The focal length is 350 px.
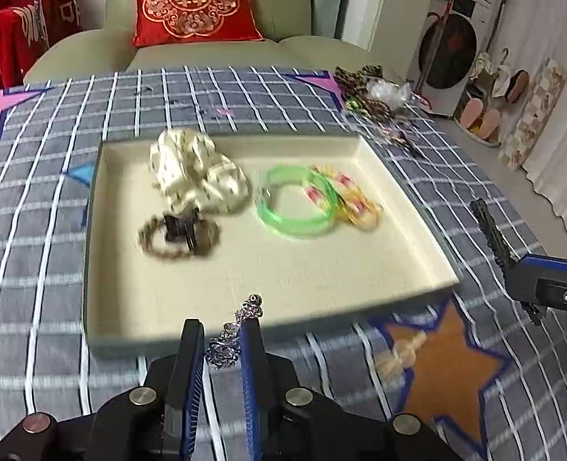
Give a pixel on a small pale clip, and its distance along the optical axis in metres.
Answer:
(402, 354), 0.248 metres

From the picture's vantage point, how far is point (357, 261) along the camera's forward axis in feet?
0.989

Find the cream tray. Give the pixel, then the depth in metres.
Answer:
(129, 306), 0.225 metres

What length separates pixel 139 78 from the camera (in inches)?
19.08

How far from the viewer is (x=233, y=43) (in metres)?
0.967

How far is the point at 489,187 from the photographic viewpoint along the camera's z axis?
46.6 cm

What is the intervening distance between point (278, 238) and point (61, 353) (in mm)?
196

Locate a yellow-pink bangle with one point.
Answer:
[355, 199]

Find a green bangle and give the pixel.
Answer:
(295, 202)

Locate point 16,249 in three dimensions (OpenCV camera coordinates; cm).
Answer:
(-22.4, 1.5, 23.1)

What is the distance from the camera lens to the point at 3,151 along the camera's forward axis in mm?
309

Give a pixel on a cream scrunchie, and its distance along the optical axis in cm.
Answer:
(197, 171), 30.3 cm

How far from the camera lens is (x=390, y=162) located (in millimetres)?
435

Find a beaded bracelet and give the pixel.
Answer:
(180, 235)

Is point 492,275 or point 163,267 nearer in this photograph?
point 163,267

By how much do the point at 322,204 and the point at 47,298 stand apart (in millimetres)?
257

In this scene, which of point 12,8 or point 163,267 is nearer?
point 163,267

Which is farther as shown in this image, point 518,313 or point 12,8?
point 12,8

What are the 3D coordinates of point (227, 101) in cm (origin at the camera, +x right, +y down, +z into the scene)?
(-7.4, -18.3, 46.3)

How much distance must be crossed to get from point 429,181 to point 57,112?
19.96 inches

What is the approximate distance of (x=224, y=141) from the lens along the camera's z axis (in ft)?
1.139

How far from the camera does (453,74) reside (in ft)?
5.947

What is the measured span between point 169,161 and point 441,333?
0.893ft
